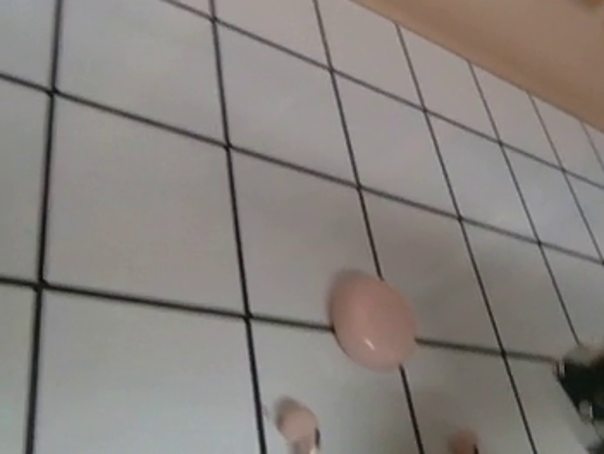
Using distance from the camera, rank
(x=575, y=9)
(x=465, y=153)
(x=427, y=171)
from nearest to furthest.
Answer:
(x=427, y=171), (x=465, y=153), (x=575, y=9)

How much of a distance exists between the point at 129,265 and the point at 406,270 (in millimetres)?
188

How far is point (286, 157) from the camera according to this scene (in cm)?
40.4

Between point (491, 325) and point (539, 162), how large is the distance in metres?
0.24

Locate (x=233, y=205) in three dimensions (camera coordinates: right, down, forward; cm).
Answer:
(-3.6, -1.2, 35.7)

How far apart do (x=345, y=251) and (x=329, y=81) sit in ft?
0.46

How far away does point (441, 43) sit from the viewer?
0.64 meters

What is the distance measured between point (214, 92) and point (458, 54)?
34.0cm

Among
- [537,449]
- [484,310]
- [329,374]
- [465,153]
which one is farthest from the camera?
[465,153]

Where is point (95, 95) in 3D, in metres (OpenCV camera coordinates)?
(-0.103, -0.065, 0.331)

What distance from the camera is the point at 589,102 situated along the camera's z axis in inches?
30.92

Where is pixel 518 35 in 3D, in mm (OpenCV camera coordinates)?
(218, -193, 671)

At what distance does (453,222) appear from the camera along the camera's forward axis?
1.601 ft

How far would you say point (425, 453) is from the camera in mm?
361

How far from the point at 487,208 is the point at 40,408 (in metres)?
0.38

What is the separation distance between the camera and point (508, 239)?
20.72 inches

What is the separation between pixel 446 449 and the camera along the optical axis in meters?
0.37

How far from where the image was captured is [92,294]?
0.28m

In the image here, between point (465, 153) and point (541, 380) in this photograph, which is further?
point (465, 153)

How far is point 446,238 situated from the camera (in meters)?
0.47

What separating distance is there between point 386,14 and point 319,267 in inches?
12.14

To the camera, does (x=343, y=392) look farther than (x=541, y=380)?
No

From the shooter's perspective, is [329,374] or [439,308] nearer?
[329,374]
